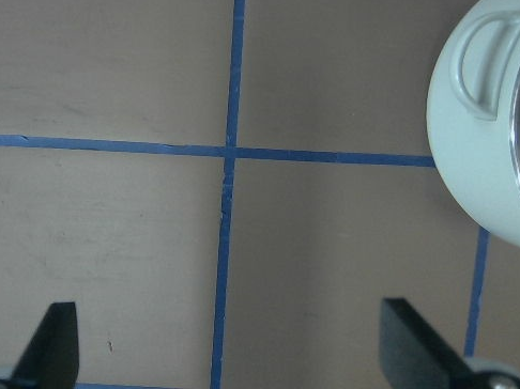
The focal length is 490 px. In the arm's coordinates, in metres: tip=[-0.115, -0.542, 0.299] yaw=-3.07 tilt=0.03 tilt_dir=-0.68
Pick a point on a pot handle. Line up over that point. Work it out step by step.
Pot handle: pixel (480, 111)
Going straight down, the gripper lands at: (206, 168)
Gap right in the image ≈ 0.188 m
Gap up in the image ≈ 0.056 m
Image right, in the arm's axes = (cos(yaw), sin(yaw)) = (cos(-3.07), sin(-3.07)) = (-0.997, -0.072)
Image up, in the arm's axes = (-sin(yaw), cos(yaw)) = (0.072, -0.997)
Move = gap right × image right + gap up × image up = 0.188 × (-0.997, -0.072) + 0.056 × (0.072, -0.997) = (-0.183, -0.069) m
Goal = tip + move = (-0.115, -0.542) + (-0.183, -0.069) = (-0.298, -0.611) m
Length of the move = √((-0.183)² + (-0.069)²) = 0.196 m
Lined up before moving (within 0.02 m)? 0.196 ≥ 0.02, so no
